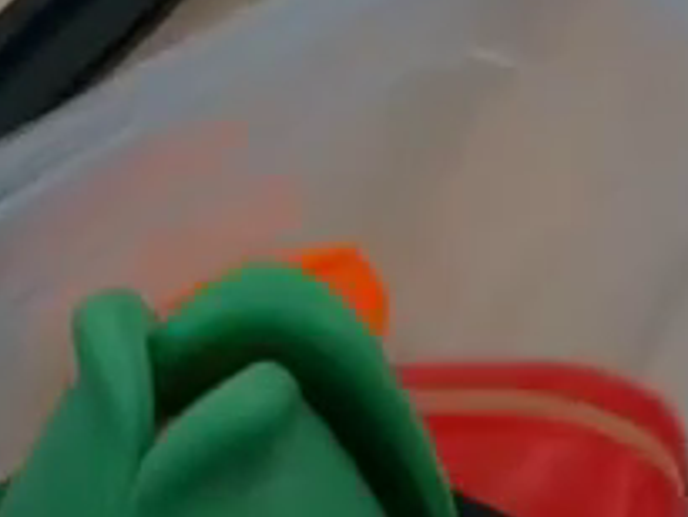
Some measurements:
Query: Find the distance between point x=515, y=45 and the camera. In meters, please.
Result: 0.28 m
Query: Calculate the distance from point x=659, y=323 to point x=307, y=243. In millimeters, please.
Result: 80 mm
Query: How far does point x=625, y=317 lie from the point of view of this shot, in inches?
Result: 10 in
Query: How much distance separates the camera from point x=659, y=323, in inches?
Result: 10 in
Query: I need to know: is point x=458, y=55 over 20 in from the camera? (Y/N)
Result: N
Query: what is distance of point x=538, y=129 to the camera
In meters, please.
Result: 0.27 m
